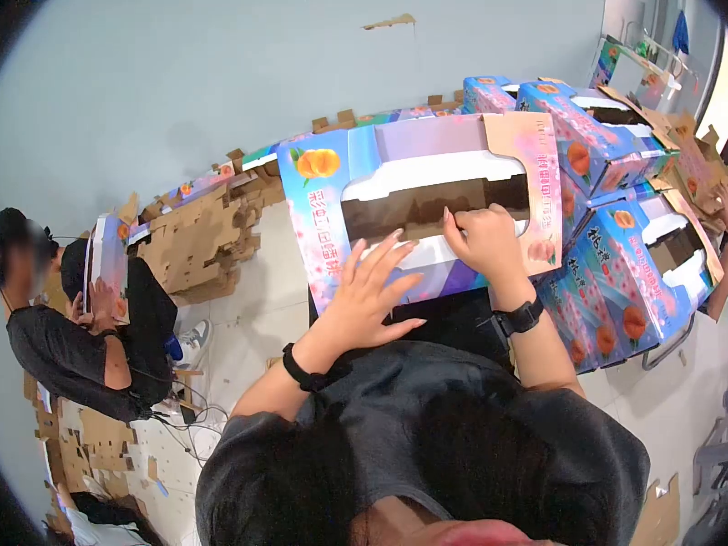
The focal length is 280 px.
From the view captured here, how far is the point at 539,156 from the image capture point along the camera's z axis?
31.4cm

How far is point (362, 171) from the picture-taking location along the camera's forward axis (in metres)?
0.323

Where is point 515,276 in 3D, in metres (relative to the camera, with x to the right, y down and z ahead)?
(0.196, 0.005, 0.324)

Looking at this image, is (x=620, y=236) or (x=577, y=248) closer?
(x=620, y=236)

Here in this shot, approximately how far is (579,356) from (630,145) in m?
0.435

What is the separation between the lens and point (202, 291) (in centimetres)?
118.5

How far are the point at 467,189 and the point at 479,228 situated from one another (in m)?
0.133

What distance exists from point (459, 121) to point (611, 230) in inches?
11.93

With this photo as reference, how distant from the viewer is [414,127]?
0.312 metres

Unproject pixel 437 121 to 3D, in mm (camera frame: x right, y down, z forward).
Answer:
(92, -192, 308)

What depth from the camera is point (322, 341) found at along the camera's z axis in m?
0.333

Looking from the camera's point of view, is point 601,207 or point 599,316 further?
point 599,316

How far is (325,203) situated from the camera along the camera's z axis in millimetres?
339

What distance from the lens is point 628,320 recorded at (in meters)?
0.293

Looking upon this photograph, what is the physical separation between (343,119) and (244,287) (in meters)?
0.956

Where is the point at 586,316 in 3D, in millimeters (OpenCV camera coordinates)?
(444, 89, 421)

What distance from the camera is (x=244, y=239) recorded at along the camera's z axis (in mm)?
1295

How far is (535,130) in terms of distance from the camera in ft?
0.984

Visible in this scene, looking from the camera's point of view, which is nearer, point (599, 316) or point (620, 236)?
point (620, 236)

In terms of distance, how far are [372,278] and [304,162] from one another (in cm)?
16.5

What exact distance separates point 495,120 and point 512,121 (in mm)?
27
